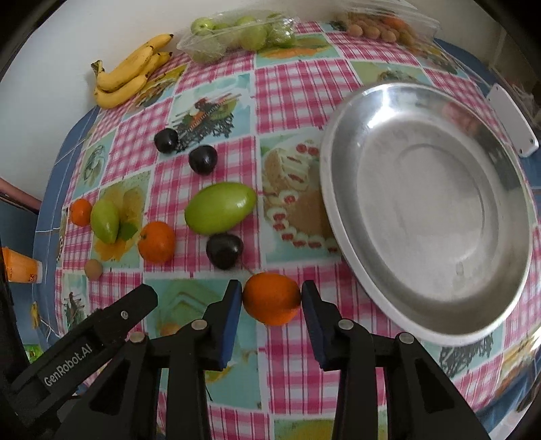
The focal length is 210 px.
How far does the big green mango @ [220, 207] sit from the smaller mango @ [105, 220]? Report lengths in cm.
The estimated distance from the big green mango @ [220, 207] to the smaller mango @ [105, 220] is 15.0cm.
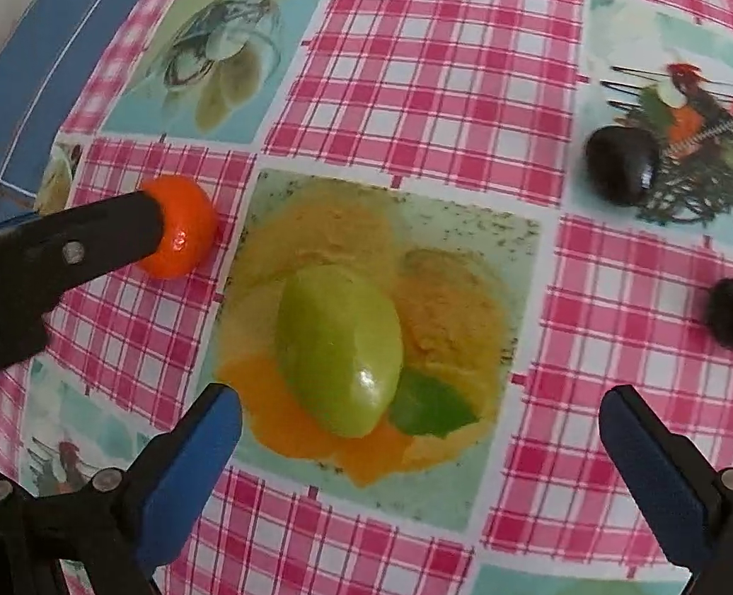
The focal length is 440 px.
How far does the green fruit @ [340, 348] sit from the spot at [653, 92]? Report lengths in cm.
The estimated distance from the green fruit @ [340, 348] to the spot at [653, 92] is 16.3cm.
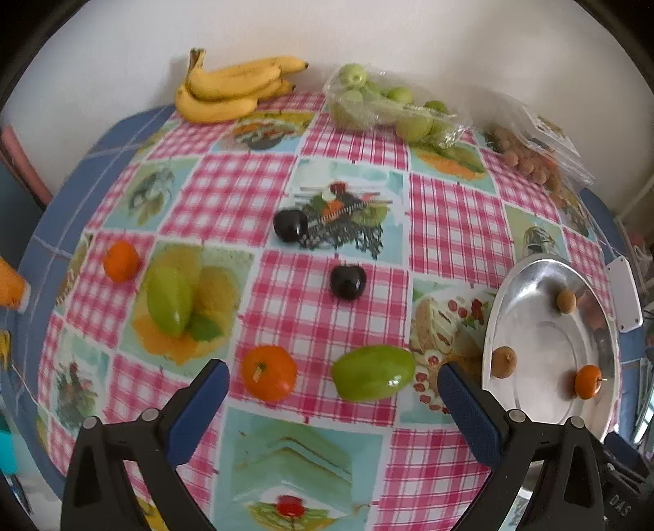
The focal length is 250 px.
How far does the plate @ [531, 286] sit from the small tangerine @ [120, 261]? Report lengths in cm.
The estimated distance from the plate @ [531, 286] to the small tangerine @ [120, 261] is 39.7cm.
